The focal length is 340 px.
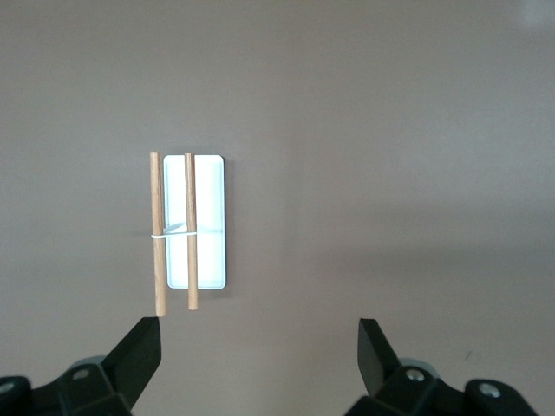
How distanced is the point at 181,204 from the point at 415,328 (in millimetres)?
476

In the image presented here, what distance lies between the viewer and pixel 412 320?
60.6 centimetres

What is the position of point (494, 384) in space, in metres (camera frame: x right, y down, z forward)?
(0.063, 0.050, 0.097)

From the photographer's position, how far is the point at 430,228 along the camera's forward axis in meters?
0.589

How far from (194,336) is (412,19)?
677 millimetres

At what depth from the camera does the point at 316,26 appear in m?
0.564

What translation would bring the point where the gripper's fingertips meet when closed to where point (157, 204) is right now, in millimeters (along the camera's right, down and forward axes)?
(-163, -72, 308)

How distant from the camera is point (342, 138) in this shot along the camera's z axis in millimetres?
580

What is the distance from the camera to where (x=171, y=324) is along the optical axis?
0.624 metres

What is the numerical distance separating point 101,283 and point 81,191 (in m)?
0.175

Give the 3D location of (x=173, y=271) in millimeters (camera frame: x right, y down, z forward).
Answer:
(-194, 109, 611)

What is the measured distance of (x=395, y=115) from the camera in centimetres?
57.3

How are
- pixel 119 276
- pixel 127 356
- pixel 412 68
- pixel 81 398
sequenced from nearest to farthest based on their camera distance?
pixel 81 398
pixel 127 356
pixel 412 68
pixel 119 276

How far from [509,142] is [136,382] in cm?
65.4

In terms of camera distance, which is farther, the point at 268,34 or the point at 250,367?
the point at 250,367

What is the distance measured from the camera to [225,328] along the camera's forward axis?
2.036 feet

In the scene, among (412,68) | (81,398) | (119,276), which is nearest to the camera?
(81,398)

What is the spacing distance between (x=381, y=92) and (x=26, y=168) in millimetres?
647

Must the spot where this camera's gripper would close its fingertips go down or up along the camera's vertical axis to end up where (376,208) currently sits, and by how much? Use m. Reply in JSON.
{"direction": "up", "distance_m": 0.068}

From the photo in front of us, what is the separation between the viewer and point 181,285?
613 millimetres

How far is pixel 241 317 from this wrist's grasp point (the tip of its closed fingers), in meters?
0.476

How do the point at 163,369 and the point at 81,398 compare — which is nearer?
the point at 81,398

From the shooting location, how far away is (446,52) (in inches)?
22.04

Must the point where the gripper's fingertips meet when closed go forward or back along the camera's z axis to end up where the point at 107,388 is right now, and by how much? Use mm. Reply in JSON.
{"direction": "back", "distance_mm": 67}

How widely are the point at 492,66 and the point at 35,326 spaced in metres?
0.946

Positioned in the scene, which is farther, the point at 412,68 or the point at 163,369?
the point at 163,369

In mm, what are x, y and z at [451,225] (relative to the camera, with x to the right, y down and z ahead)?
(300, 25, 587)
